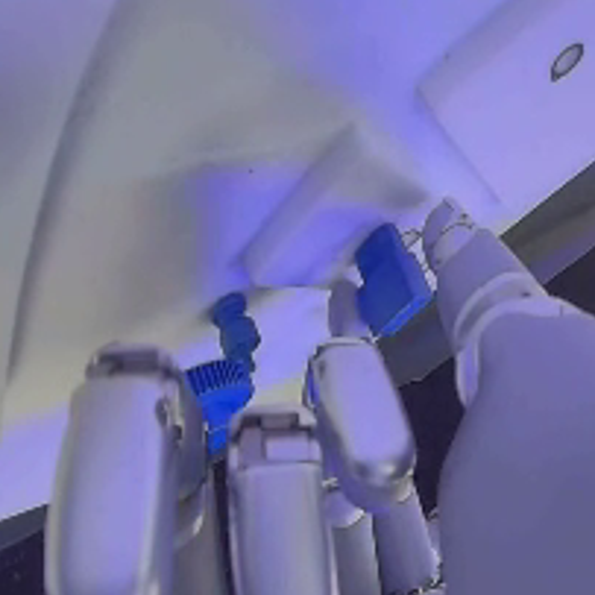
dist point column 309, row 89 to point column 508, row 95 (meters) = 0.06
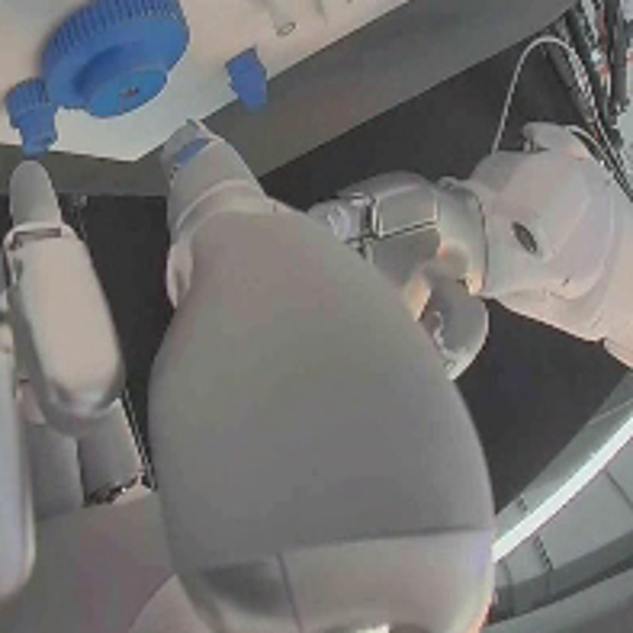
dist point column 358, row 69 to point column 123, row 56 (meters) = 0.28
